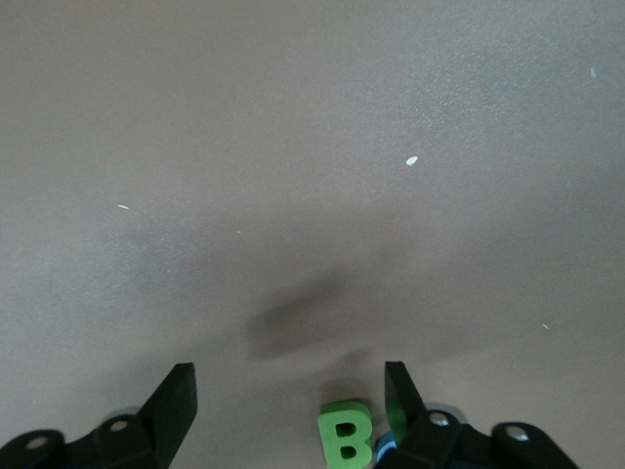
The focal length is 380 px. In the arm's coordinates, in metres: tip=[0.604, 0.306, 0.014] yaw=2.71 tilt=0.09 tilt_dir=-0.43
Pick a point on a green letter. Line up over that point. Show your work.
Green letter: at (346, 427)
Spot straight below the gripper: (295, 355)
Error right in the picture ≈ 0.023 m
Error up in the picture ≈ -0.037 m
Picture right, in the arm's axes = (cos(yaw), sin(yaw)) = (cos(2.71), sin(2.71)) = (-0.908, 0.418)
Picture up, in the arm's axes = (-sin(yaw), cos(yaw)) = (-0.418, -0.908)
Move = error right × picture right + error up × picture up = 0.023 × (-0.908, 0.418) + (-0.037) × (-0.418, -0.908) = (-0.005, 0.043) m
New position = tip + move = (0.604, 0.306) + (-0.005, 0.043) = (0.599, 0.349) m
Length of the move = √((-0.005)² + 0.043²) = 0.043 m
Already lined up (within 0.02 m)? 0.043 ≥ 0.02, so no
